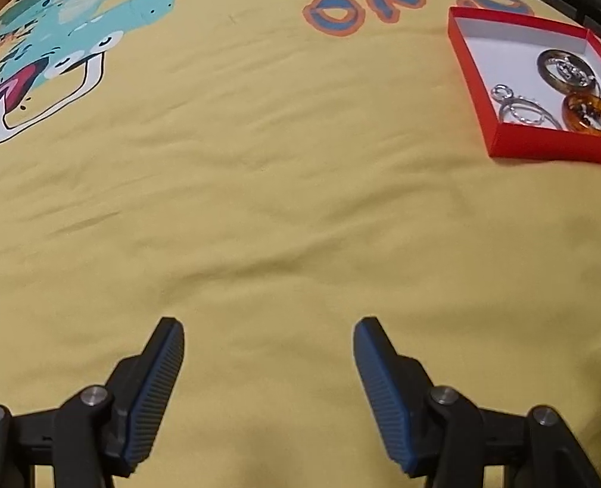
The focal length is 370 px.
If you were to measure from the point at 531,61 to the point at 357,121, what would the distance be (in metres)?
0.245

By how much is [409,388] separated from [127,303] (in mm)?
222

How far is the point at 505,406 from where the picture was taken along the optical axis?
164 millimetres

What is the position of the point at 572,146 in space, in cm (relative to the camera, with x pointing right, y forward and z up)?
(22.6, 23.3, 7.6)

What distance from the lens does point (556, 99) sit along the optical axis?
0.287m

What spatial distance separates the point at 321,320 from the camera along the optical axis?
215mm

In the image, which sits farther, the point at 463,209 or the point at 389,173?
the point at 389,173

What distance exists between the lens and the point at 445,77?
1.042 ft

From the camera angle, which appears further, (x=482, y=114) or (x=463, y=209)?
(x=482, y=114)

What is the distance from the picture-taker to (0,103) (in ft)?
1.576

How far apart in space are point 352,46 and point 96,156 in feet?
0.987

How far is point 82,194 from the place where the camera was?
0.306 metres

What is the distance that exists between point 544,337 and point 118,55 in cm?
59.1

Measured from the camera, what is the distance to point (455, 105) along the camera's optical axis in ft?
0.971

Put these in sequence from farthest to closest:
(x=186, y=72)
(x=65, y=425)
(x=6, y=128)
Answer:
(x=6, y=128), (x=186, y=72), (x=65, y=425)

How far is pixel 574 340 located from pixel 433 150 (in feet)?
0.578

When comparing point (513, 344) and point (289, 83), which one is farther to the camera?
point (289, 83)

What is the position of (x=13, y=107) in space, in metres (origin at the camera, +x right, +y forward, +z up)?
(-0.483, 0.449, 0.230)

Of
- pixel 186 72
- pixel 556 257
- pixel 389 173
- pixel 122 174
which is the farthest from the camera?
pixel 186 72

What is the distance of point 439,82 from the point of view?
0.314 meters

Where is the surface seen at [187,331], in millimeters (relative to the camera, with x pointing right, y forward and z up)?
(-73, 227, -58)

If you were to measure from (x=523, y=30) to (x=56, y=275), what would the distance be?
0.564 meters

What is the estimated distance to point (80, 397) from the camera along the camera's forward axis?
0.229 feet
